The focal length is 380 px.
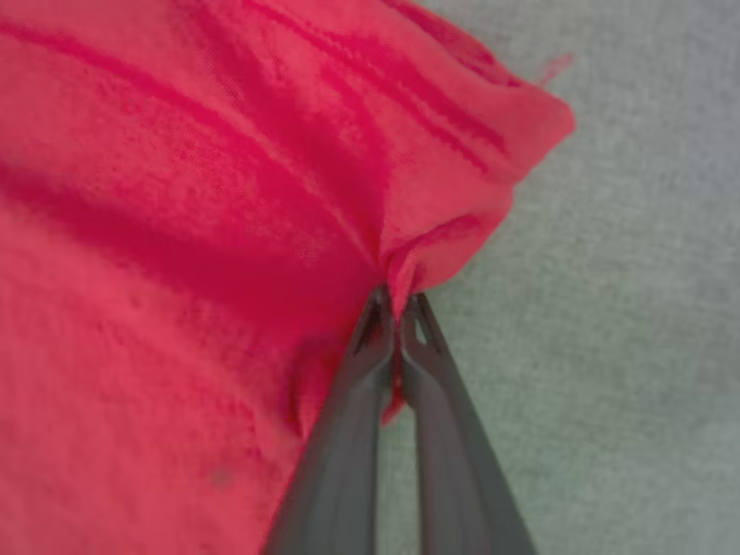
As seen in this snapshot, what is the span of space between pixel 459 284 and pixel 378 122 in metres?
0.048

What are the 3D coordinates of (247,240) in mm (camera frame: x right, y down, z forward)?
(-31, -10, 97)

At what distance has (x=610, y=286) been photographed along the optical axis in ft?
0.348

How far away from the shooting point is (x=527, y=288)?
0.105 m

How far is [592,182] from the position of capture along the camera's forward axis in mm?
101

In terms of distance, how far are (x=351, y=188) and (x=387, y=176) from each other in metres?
0.011

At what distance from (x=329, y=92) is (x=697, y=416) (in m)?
0.152

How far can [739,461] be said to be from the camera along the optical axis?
0.120 meters

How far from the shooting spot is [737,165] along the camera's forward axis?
0.102 meters

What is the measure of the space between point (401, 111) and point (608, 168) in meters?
0.061

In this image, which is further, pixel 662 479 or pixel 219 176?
pixel 662 479

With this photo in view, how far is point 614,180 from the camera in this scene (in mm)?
101

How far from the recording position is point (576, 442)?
0.115m

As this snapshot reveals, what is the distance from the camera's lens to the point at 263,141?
0.098 m

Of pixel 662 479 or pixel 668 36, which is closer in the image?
pixel 668 36

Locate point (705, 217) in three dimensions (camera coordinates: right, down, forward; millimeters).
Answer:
(100, -18, 104)

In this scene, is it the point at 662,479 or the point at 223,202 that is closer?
the point at 223,202

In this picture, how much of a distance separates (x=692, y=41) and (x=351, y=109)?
3.93 inches

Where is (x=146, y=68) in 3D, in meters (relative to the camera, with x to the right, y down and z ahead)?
(-0.056, -0.053, 0.095)

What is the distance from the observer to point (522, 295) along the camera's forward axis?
105mm

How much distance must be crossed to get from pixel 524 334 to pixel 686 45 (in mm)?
94
